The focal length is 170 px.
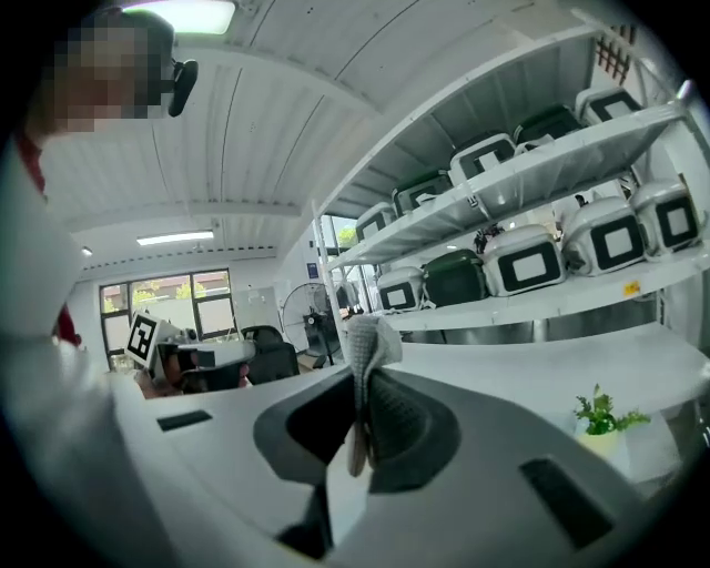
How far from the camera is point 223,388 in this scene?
0.537ft

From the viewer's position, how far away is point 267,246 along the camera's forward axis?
397.0 centimetres

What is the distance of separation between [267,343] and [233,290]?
10.833 ft

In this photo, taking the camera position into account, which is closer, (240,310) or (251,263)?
(240,310)

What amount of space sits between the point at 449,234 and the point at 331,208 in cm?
87.7

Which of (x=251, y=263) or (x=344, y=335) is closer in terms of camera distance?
(x=344, y=335)

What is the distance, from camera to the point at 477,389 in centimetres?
58.1

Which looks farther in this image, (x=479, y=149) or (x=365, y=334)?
(x=479, y=149)

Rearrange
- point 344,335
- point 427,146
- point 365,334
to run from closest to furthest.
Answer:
point 365,334
point 427,146
point 344,335

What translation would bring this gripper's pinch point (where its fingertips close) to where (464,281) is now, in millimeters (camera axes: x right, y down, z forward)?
(479, -59, 589)

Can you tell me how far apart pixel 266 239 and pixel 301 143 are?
8.681 feet

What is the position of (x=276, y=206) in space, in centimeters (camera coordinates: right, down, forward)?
(-138.6, -124.5, 243.3)

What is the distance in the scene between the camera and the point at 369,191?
1.085 meters

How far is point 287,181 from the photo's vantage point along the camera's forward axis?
2.021 metres

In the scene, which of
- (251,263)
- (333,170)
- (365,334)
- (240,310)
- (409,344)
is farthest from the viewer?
(251,263)

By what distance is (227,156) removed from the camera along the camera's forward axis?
50.41 inches

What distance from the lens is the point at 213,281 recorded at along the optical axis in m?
3.240

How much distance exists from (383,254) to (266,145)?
5.737 ft

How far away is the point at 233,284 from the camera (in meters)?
3.343

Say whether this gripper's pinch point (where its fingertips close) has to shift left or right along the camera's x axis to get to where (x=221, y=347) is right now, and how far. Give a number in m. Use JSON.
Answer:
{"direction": "left", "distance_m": 0.170}

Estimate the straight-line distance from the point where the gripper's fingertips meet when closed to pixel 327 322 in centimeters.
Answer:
172.2

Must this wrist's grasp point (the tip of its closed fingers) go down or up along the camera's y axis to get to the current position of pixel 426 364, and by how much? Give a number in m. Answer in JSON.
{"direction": "down", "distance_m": 0.481}

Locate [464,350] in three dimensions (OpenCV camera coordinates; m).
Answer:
(0.718, 0.471, 1.011)

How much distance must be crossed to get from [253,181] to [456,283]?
2.552 metres

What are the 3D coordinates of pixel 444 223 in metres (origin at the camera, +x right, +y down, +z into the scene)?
(0.412, -0.294, 0.755)

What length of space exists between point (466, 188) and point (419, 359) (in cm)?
106.6

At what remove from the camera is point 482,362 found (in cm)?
78.3
